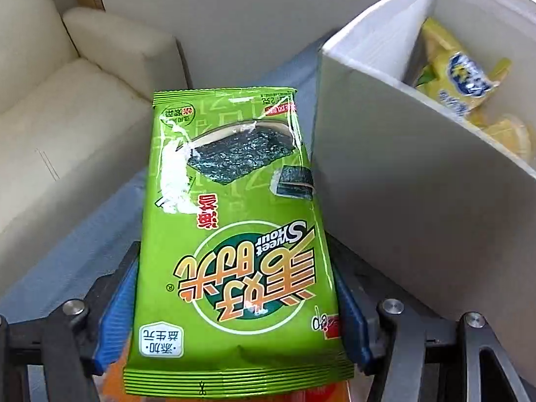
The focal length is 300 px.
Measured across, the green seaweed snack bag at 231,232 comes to 6.5 cm.
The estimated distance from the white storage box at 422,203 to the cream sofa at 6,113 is 112.6 cm.
